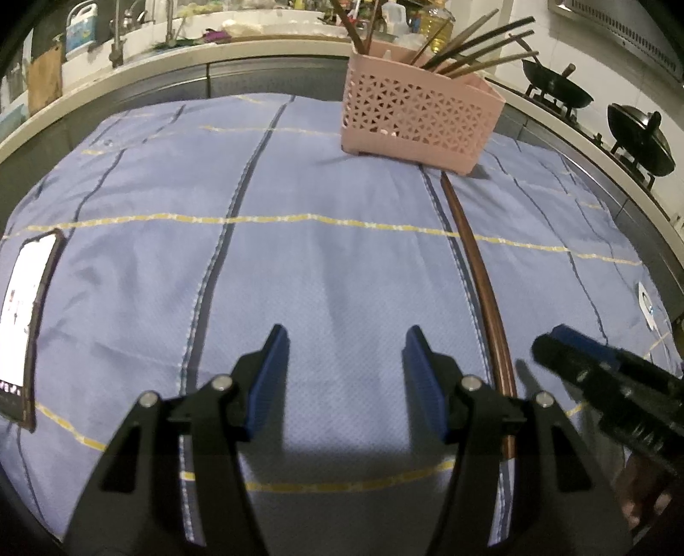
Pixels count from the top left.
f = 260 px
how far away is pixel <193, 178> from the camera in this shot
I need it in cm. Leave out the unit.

18.5

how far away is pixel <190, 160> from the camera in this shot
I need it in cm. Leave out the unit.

20.0

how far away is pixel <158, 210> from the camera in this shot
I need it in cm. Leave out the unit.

15.8

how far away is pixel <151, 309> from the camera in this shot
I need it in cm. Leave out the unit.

11.4

